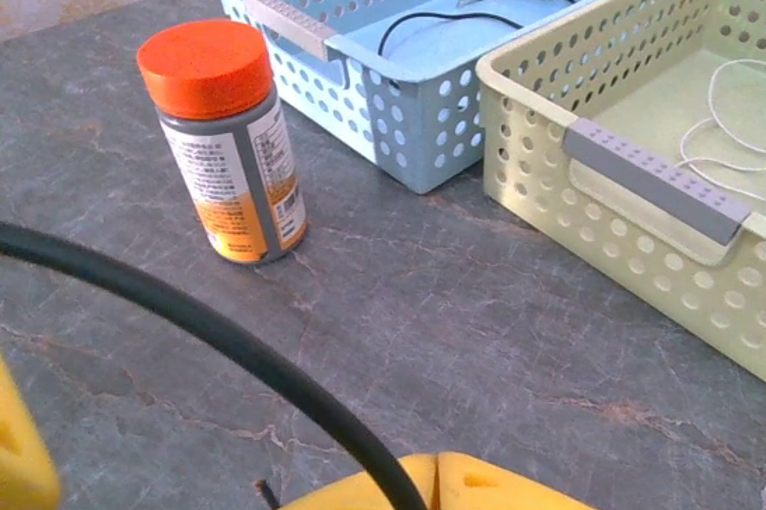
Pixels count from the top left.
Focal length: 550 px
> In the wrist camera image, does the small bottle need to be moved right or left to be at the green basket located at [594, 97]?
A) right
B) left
A
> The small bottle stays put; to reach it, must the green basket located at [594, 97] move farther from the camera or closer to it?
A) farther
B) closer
B
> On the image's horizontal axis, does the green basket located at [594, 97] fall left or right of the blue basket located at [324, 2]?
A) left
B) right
B
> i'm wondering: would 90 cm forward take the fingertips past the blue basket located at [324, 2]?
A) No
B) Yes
B
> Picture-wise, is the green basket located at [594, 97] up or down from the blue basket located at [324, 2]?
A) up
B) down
B
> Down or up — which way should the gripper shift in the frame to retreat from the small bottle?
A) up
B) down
B
